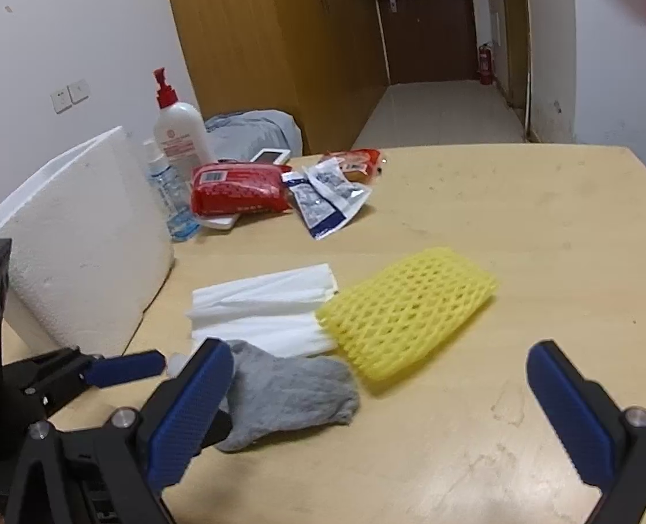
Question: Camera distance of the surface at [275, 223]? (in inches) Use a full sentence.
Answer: Measured from the camera, the surface at [275, 223] is 15.1 inches away.

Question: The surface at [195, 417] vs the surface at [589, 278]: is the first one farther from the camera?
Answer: Nope.

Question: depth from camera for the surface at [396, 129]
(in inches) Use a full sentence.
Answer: The distance between the camera and the surface at [396, 129] comes out to 97.7 inches.

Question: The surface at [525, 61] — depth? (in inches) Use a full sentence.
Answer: The distance between the camera and the surface at [525, 61] comes out to 81.6 inches.

